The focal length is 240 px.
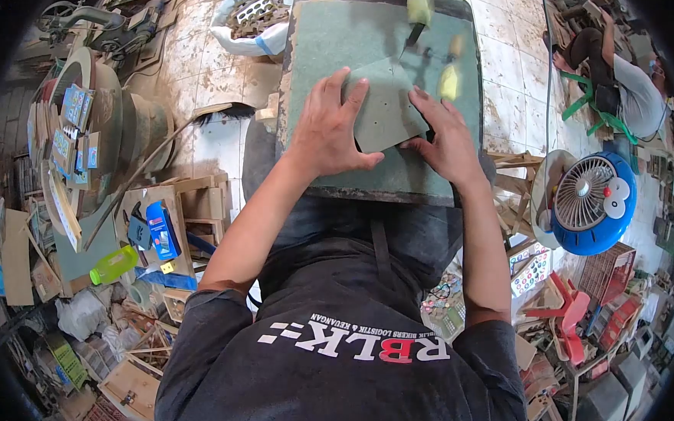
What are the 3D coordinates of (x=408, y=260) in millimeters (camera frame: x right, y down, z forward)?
(143, 100, 452)

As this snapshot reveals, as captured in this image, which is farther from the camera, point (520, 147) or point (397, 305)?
point (520, 147)

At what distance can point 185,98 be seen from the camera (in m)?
0.997

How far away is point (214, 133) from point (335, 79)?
975 millimetres

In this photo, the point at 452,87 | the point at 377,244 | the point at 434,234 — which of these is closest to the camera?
the point at 452,87

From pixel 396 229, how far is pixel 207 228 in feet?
2.824

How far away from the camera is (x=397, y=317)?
11.12 inches

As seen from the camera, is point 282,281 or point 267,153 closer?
point 282,281

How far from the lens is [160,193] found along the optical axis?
0.603 m

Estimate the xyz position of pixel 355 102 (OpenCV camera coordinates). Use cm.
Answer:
(2.6, -15.5, 31.6)

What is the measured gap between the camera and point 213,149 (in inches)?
41.79

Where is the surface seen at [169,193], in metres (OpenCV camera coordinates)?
(-0.522, -0.059, 0.601)

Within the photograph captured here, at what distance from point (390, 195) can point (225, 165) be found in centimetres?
96.5

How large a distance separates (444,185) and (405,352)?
27.7 centimetres

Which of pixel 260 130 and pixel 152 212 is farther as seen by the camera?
pixel 152 212

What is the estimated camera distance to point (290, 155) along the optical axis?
0.337 meters

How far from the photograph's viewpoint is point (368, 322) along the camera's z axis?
0.890ft

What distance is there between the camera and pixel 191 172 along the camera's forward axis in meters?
1.089

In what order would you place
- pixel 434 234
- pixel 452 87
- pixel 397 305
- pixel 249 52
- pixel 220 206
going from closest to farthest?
pixel 452 87
pixel 397 305
pixel 434 234
pixel 249 52
pixel 220 206

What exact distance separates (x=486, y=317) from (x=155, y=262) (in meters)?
0.985

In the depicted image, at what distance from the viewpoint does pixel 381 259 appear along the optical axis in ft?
1.281

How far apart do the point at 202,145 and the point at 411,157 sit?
1096mm

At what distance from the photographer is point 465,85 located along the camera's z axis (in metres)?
0.338
